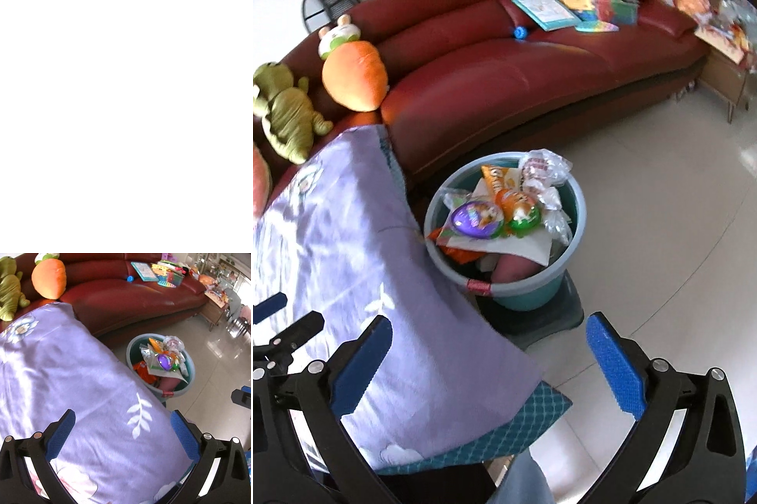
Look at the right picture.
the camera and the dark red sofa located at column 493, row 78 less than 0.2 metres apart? no
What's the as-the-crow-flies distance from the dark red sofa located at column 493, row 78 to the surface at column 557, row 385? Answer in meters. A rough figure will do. 0.87 metres
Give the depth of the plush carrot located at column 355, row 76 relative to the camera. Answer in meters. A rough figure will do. 0.55 metres
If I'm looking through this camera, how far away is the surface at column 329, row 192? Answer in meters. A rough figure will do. 0.35 metres
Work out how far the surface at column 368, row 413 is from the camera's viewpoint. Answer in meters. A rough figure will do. 0.19 metres
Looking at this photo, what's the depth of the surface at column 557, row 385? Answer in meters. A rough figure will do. 0.59 metres
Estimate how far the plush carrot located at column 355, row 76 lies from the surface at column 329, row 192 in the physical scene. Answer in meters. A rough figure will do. 0.59 metres
